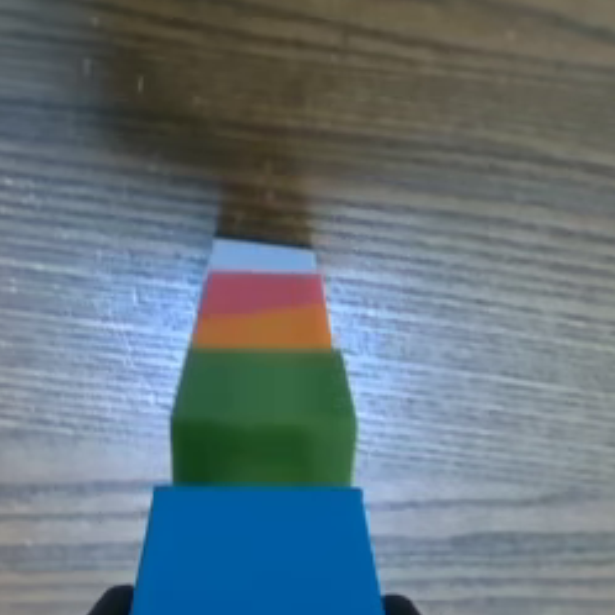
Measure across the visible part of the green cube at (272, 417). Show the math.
Actual size ≈ 2.6 cm
Opposite edges: (174, 416), (354, 419)
Size in the image = √((354 - 174)² + (419 - 416)²) = 180 px
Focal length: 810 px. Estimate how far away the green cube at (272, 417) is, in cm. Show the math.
Distance from the camera = focal length × actual size / size in the image = 810 × 2.6 / 180 = 11.7 cm
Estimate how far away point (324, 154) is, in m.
0.197
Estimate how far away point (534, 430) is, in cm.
22.6
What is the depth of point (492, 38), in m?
0.186
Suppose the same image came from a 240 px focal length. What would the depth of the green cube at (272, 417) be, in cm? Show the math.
Distance from the camera = focal length × actual size / size in the image = 240 × 2.6 / 180 = 3.5 cm
